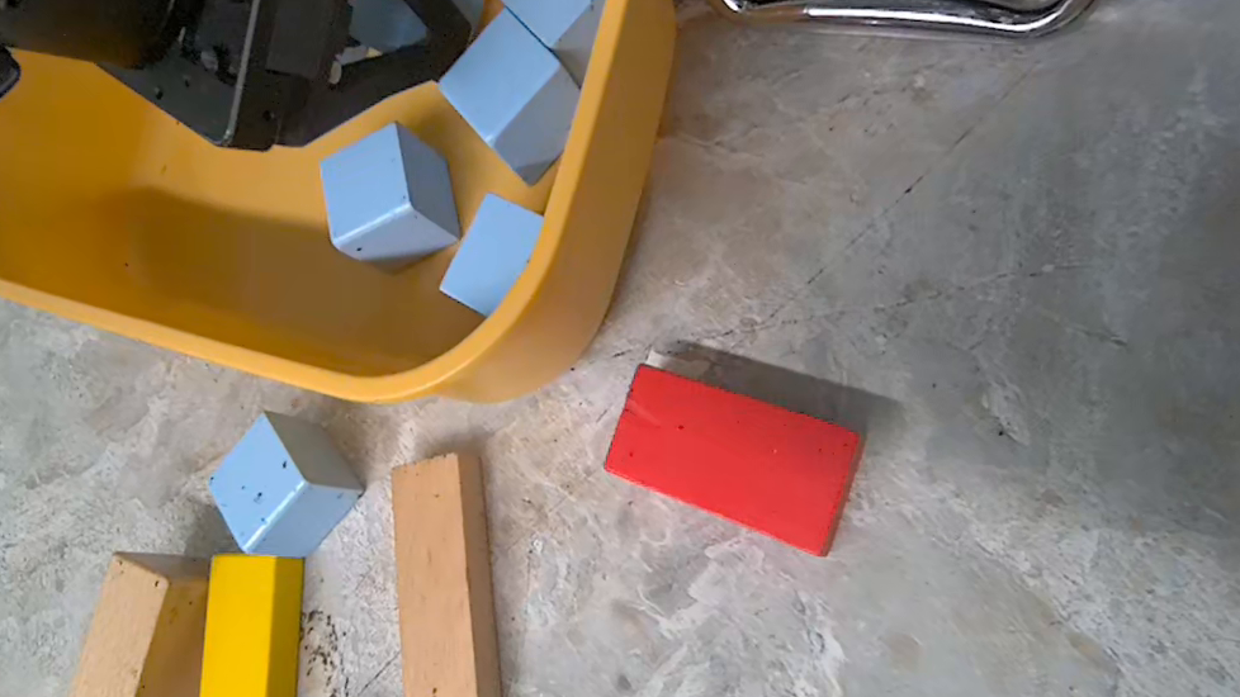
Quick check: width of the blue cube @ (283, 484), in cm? Around 3.9 cm
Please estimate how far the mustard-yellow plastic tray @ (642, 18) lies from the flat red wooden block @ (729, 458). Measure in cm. Around 10.4 cm
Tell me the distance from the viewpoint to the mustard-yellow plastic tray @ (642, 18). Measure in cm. Around 21.1 cm
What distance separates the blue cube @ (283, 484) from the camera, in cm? Around 25.6 cm
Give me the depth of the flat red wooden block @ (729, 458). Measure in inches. Around 8.5 in
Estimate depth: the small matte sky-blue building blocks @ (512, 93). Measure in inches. Around 9.7 in
